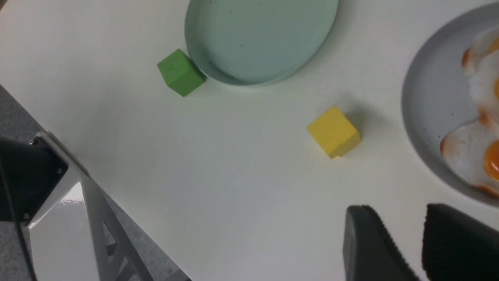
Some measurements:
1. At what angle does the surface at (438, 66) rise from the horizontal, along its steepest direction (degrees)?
8 degrees
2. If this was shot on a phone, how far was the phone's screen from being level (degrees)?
27 degrees
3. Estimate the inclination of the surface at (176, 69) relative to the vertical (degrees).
89 degrees
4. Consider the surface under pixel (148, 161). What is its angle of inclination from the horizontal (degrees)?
0 degrees
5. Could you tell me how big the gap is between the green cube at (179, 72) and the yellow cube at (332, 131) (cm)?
15.4 centimeters
